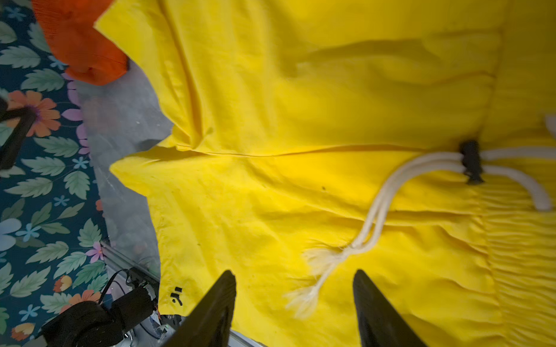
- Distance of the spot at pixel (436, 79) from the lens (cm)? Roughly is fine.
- around 11 centimetres
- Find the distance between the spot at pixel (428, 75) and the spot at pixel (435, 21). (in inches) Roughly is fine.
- around 1 inch
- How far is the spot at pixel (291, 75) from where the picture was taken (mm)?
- around 156 millimetres
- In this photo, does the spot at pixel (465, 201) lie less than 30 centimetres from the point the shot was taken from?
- yes
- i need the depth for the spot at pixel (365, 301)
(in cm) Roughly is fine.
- around 8 centimetres
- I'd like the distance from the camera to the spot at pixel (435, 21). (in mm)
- around 104 millimetres
